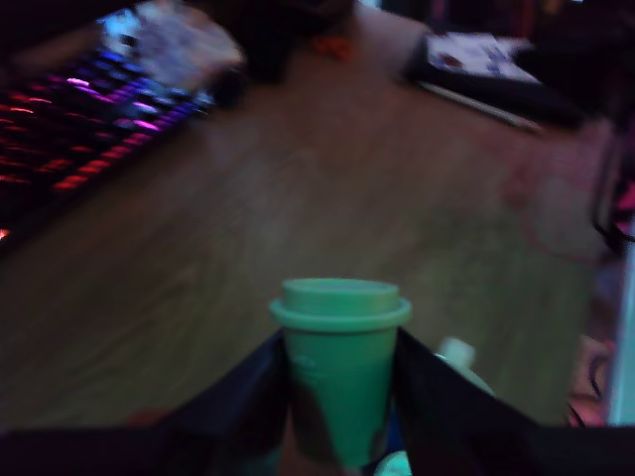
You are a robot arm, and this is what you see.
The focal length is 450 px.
Taking 13 cm as the threshold, is the surface at (190, 326) beyond it from the camera? (Y/N)
Y
Work out how much farther the surface at (568, 393) lies from the camera than the surface at (199, 460) does. Answer in centimetres.
Just about 24.7 cm.
What's the z-distance of the surface at (398, 89) from the camera? Answer in centimetres.
Somewhere near 53.5 cm.
Tell me how far it is between the surface at (199, 460) and the surface at (568, 393). Answer in centimetres.
approx 31.8 cm
i need the depth for the surface at (308, 111)
Answer in centimetres.
Its depth is about 49.3 cm.
From this vantage point, how far off is the surface at (9, 148)? Answer in centimetres.
36.2 cm.
